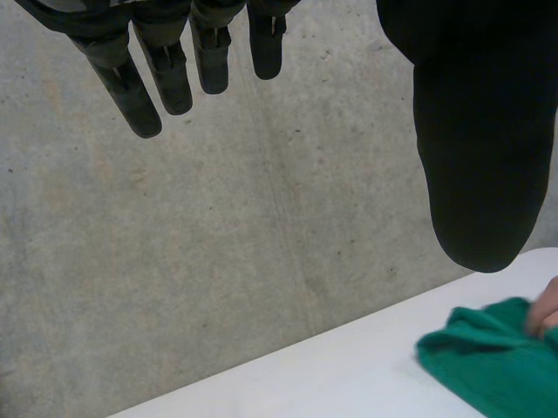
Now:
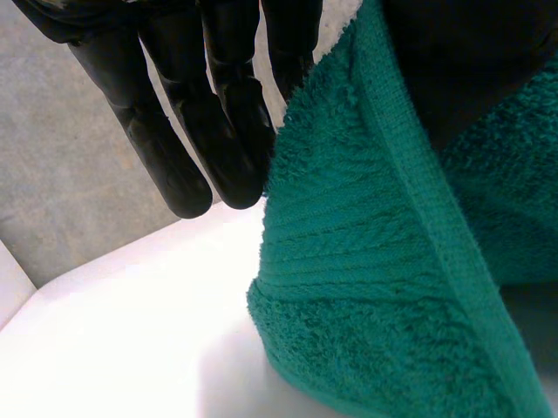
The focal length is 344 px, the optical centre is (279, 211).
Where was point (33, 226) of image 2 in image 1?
[32, 383]
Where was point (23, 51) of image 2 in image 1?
[72, 214]
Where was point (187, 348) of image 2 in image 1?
out of view
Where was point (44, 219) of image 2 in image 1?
[46, 375]
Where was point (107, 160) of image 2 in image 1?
[126, 319]
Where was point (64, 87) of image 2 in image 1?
[101, 247]
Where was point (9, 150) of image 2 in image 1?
[32, 303]
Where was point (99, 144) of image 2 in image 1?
[121, 303]
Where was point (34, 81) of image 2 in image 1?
[75, 240]
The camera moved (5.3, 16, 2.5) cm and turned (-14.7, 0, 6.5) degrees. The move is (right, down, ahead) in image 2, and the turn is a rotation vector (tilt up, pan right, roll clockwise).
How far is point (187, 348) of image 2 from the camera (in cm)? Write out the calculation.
Same point in image 1: out of view, so can't triangulate
Estimated depth ≈ 28.9 cm
